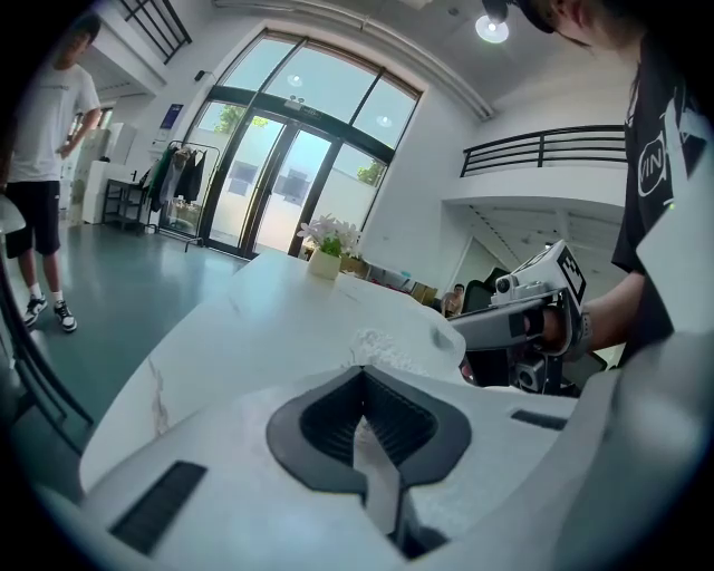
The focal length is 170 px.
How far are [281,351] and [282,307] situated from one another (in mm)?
111

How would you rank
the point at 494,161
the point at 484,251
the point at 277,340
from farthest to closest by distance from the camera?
the point at 484,251 > the point at 494,161 > the point at 277,340

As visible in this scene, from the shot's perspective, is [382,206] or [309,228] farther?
[382,206]

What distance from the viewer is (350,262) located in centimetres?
248.9

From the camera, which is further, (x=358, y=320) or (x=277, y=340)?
(x=358, y=320)

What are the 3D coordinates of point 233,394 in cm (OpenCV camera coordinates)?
(-10.3, 9.2, 10.6)

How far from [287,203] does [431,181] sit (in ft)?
8.594

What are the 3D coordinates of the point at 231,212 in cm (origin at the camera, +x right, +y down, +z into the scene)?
(-210.5, -118.7, 228.6)

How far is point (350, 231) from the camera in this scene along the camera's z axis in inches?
19.85

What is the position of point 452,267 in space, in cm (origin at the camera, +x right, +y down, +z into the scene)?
(211.2, -38.1, 351.4)

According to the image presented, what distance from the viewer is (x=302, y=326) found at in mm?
251

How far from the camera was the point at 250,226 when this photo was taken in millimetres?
2429

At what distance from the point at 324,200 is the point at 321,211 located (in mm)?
194

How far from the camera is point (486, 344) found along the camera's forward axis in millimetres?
116

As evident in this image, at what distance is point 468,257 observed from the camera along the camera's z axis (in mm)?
3637

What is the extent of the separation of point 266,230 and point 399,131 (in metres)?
3.085

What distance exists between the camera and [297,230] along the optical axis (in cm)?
264.8

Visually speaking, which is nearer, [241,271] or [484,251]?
[241,271]

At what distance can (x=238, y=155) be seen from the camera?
2.011 metres

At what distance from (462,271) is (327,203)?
11.119ft

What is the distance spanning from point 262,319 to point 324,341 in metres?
0.095

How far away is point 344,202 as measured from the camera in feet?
9.019

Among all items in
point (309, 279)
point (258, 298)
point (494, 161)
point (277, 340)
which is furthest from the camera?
point (494, 161)
